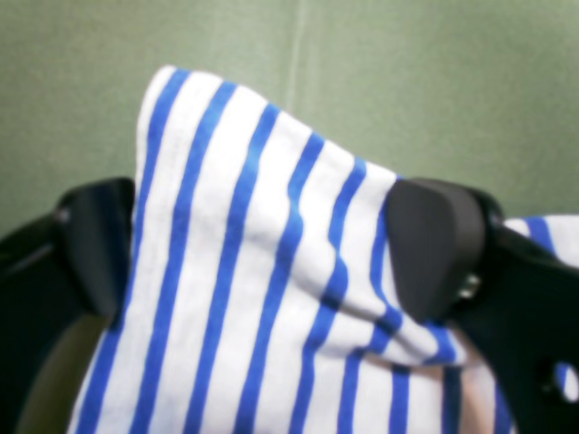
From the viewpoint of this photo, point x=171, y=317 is 8.5 cm away.
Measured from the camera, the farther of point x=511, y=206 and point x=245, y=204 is point x=511, y=206.
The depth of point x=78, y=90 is 12.3 cm.
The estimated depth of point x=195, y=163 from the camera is 8.8 cm.
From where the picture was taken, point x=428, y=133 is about 12.5 cm away.
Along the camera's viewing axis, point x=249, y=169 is 9.0 cm out.
